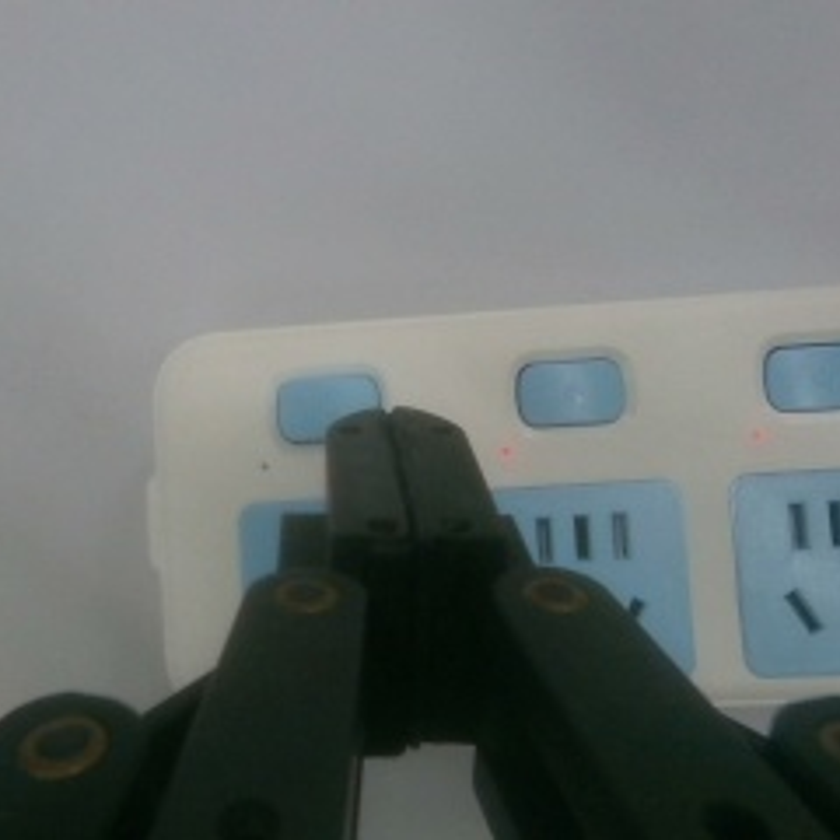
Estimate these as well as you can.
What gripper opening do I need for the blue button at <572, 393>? 11 mm
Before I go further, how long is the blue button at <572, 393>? 18 mm
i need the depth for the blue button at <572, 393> 133 mm
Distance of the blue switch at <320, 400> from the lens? 137 mm
